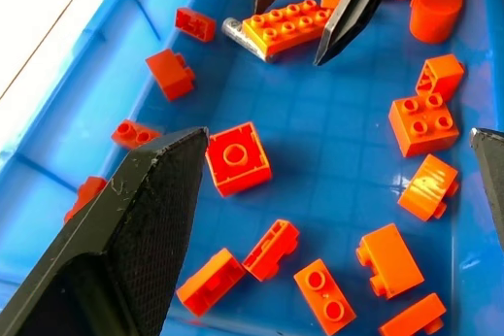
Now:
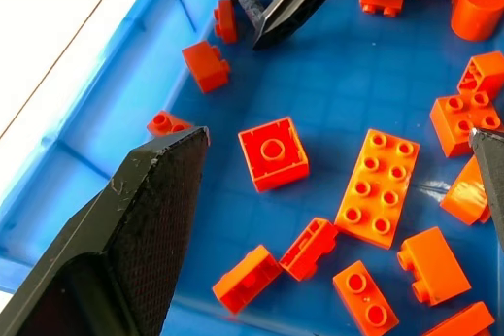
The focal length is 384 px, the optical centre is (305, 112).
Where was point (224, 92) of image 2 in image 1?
[189, 99]
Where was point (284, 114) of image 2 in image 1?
[246, 119]
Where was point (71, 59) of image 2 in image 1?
[34, 70]
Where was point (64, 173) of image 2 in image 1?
[25, 185]
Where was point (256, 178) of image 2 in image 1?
[219, 183]
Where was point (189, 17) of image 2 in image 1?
[153, 27]
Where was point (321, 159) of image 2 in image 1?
[283, 163]
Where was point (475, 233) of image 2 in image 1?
[429, 228]
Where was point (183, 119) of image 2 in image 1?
[148, 127]
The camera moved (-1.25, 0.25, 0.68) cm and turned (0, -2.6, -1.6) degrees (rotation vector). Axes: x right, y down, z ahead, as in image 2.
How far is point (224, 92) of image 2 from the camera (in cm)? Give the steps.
Same point in image 1: (189, 99)
Lens distortion: small
With the camera's turn undone = (189, 99) rotated by (0, 2.6, 1.6) degrees = (208, 96)
Disparity in x = 208 - 224 = -16 px
Pixels from centre = 208 - 305 = -97 px
Depth = (focal length × move right - pixels from centre × move ahead) / disparity = (384 × (-1.25) - (-97) × 0.68) / (-16) = (-480 - (-65.96)) / (-16) = -414.04 / (-16) = 25.9 cm
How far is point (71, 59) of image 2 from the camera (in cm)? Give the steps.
Same point in image 1: (34, 70)
Lens distortion: too large to triangulate
Depth ≈ 26.6 cm
